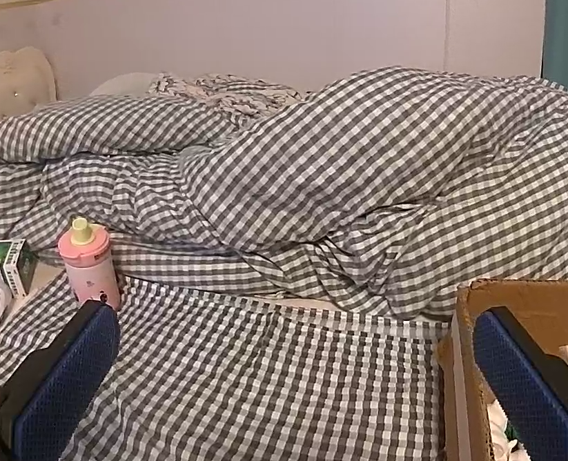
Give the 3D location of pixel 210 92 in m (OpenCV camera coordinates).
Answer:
(-0.195, -0.357, 1.060)

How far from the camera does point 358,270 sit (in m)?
0.62

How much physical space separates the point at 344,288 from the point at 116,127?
18.99 inches

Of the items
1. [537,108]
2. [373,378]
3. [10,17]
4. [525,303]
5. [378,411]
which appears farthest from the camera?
[10,17]

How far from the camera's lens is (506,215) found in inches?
20.42

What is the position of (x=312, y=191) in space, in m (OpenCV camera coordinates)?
(0.039, -0.053, 0.581)

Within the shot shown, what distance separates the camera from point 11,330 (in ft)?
1.92

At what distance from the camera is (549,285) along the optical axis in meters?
0.40

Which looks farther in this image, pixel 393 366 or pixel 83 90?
pixel 83 90

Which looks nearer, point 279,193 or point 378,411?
point 378,411

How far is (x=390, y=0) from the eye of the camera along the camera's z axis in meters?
1.17

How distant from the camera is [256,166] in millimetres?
584

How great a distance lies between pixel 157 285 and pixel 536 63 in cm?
127.2

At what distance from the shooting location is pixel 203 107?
80.9 centimetres

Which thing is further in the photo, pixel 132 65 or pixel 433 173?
pixel 132 65

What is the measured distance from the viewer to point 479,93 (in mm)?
562

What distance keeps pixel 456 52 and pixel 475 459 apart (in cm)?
124.3

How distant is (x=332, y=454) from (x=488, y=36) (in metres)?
1.26

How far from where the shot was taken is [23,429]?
0.07 meters

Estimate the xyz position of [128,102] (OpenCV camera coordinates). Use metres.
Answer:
(-0.303, -0.241, 0.761)

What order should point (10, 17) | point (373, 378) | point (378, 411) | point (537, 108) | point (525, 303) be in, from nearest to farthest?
1. point (525, 303)
2. point (378, 411)
3. point (373, 378)
4. point (537, 108)
5. point (10, 17)

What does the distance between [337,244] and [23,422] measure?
0.57m

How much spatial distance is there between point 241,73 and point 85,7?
2.498 ft
